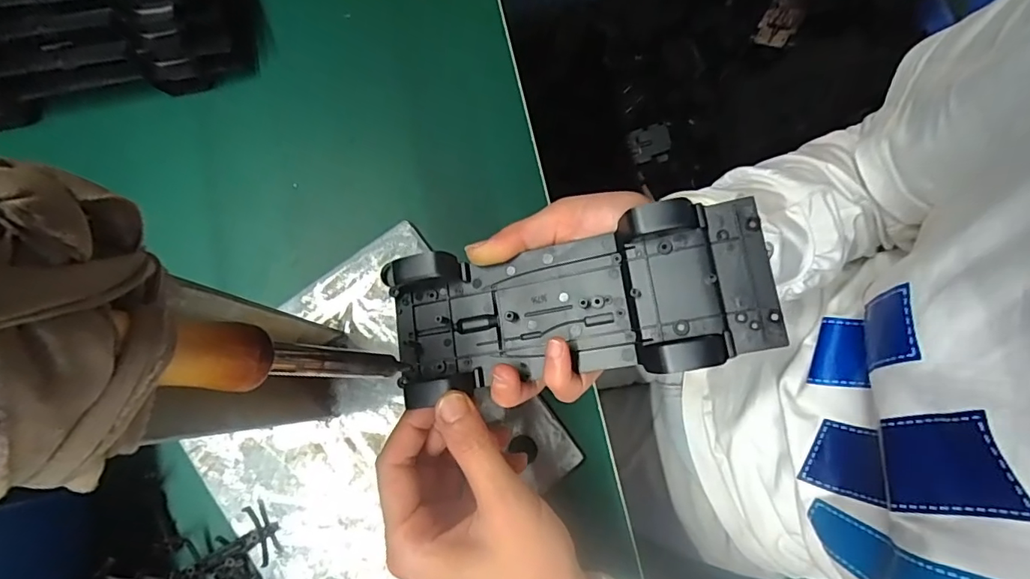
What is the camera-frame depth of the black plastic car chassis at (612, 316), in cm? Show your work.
Opposite edges: (397, 342), (771, 267)
Physical span across the view ≈ 19.1 cm
Span in pixels = sqrt((771 - 397)^2 + (342 - 267)^2) = 381 px
Focal length ≈ 510 px
Depth = focal length * physical span / span in pixels = 510 * 19.1 / 381 = 25.6 cm
